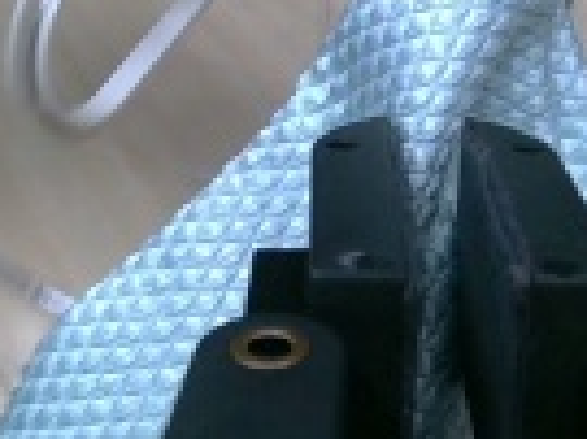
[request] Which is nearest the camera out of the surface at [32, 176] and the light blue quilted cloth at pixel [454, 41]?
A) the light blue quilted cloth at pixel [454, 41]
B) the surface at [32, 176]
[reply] A) the light blue quilted cloth at pixel [454, 41]
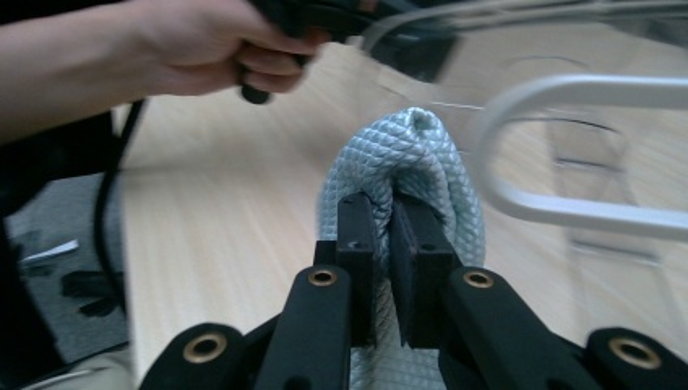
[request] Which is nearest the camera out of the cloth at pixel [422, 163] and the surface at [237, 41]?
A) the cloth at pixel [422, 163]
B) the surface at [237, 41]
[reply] A) the cloth at pixel [422, 163]
